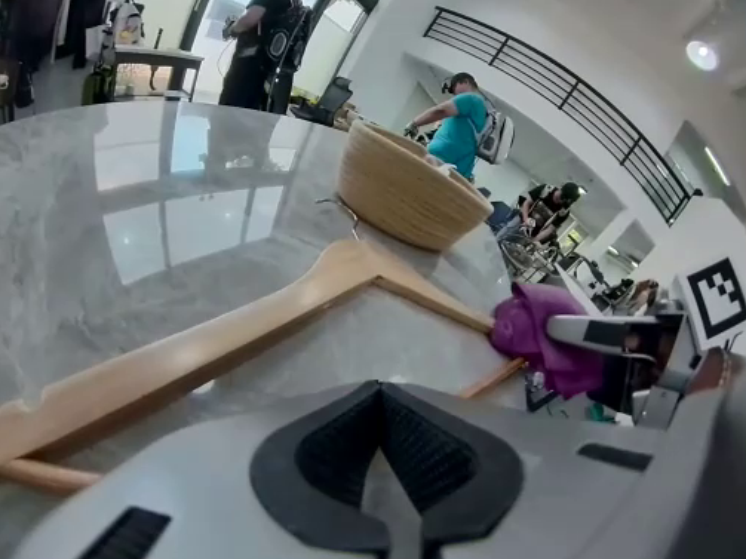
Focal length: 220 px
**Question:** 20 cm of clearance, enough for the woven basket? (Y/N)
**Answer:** Y

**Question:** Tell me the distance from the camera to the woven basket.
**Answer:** 22.7 cm.

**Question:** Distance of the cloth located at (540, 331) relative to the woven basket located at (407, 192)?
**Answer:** About 20.0 cm, straight-line.

